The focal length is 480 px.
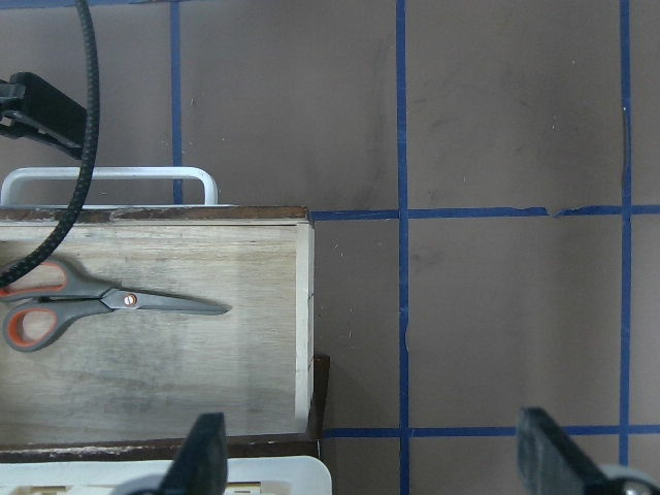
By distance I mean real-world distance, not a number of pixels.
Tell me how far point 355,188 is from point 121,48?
29.6 centimetres

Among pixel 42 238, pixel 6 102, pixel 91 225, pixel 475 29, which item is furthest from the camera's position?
pixel 475 29

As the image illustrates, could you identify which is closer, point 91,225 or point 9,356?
point 91,225

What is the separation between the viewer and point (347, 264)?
0.525 metres

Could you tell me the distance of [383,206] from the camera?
0.521 m

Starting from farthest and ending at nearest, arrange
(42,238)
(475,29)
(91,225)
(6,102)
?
(475,29) > (42,238) > (91,225) > (6,102)

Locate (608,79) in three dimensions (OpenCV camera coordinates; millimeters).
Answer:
(296, -181, 509)

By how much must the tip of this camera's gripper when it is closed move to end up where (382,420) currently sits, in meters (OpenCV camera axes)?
(0.044, 0.132, 0.371)

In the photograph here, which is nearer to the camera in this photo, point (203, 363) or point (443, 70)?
point (203, 363)

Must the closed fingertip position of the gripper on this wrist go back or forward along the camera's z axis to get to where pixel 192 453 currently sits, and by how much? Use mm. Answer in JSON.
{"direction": "back", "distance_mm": 40}

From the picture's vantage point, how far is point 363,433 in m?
0.533

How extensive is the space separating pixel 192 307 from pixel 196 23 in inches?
12.47

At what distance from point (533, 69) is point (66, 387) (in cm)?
54.8

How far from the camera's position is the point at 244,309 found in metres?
0.403

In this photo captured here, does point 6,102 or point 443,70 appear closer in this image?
point 6,102

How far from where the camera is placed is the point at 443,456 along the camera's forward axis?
532mm

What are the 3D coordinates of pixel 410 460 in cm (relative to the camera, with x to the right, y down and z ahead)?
(8.9, 23.6, 53.3)

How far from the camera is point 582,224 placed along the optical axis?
51.7cm

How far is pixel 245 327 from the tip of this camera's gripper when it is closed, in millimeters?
256

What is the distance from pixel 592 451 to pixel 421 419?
19.3 cm

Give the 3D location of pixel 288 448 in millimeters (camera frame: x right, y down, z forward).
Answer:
(-28, 130, 312)

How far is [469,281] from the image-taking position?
20.57 inches

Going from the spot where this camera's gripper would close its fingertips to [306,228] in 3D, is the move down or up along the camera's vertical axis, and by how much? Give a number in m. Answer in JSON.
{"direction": "up", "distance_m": 0.073}

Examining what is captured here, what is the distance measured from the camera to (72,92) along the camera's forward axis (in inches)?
20.59

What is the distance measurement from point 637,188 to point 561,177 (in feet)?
0.272

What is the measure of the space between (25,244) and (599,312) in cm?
56.9

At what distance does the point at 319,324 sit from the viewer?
0.529m
